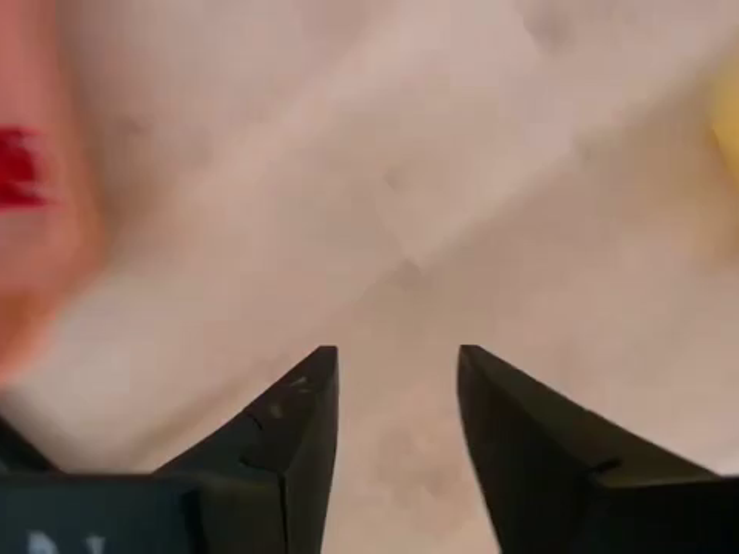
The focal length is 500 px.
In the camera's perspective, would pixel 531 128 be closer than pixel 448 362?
Yes

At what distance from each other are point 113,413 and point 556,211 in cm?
23.8

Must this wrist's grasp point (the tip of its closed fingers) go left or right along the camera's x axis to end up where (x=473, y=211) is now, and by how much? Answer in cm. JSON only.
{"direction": "right", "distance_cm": 4.1}

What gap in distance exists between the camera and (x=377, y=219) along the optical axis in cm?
22.8

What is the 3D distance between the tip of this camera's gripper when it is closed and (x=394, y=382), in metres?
0.146

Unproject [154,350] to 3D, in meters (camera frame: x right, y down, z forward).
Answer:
(-0.104, 0.036, 0.238)

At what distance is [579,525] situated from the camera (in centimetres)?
6.0

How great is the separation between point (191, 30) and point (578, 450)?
0.690 ft

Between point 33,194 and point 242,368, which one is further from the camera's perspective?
point 242,368

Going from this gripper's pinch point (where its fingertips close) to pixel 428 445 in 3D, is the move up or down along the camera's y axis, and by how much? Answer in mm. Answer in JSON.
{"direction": "down", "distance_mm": 69}

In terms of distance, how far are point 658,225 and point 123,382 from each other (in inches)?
10.59

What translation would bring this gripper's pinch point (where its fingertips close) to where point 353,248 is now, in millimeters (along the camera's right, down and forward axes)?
(-14, -33, 122)

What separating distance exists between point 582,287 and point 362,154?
0.124 metres

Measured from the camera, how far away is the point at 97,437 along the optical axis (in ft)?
0.818

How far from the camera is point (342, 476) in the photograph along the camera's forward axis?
0.265 meters

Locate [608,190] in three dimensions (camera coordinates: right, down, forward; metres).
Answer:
(0.110, -0.040, 0.232)

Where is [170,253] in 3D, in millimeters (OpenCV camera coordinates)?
(-91, -11, 226)

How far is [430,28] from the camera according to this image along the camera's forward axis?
208mm

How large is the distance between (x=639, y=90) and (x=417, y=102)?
9.8 centimetres

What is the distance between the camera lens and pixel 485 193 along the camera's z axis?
22.9 centimetres

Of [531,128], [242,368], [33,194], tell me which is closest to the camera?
[33,194]

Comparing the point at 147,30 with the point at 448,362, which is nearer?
the point at 147,30

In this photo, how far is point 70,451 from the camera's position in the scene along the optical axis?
0.821 ft

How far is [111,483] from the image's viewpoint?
0.113 feet

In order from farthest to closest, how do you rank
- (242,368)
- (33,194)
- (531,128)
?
(242,368) → (531,128) → (33,194)

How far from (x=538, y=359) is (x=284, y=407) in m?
0.206

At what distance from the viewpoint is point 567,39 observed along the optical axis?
213 mm
